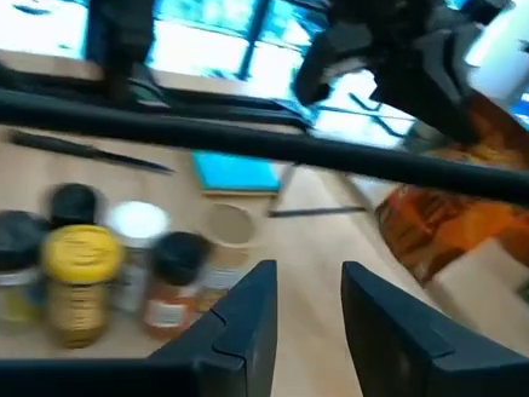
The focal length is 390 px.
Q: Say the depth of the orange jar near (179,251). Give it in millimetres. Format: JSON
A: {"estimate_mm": 321}
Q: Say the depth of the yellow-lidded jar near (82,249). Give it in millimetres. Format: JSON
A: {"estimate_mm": 286}
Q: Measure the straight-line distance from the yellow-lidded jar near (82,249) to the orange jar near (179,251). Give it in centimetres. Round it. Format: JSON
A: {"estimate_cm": 7}
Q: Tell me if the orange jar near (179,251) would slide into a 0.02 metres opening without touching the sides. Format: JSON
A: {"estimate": false}
